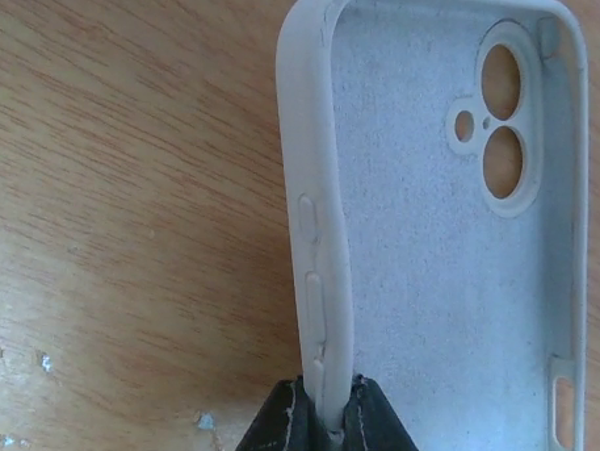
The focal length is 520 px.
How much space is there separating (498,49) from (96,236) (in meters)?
0.093

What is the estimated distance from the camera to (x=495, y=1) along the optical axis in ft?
0.344

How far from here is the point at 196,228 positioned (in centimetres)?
10.5

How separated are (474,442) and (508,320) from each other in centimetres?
3.1

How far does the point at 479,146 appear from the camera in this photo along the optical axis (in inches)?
4.45

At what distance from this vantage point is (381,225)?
0.107 metres

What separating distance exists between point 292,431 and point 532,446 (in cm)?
8.5

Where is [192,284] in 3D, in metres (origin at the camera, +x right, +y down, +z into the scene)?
(-0.022, 0.012, 0.107)

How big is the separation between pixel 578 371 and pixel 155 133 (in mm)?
116

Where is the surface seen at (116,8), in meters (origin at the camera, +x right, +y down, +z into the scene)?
(-0.034, -0.040, 0.096)

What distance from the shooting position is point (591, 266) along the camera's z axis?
0.130m

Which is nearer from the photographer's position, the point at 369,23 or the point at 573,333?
the point at 369,23

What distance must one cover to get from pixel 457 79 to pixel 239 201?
5.3 centimetres

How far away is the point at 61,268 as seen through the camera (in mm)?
100

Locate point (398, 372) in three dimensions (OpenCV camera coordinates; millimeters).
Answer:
(22, 32, 113)

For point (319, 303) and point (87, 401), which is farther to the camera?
point (87, 401)

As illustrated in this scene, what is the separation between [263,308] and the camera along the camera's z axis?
0.111 m

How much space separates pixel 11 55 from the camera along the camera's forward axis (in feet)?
0.307

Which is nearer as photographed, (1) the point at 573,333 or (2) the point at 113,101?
(2) the point at 113,101

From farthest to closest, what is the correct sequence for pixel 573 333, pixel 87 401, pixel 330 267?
pixel 573 333 → pixel 87 401 → pixel 330 267

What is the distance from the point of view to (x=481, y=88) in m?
0.111

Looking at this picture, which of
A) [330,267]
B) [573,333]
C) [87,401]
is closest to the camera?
[330,267]
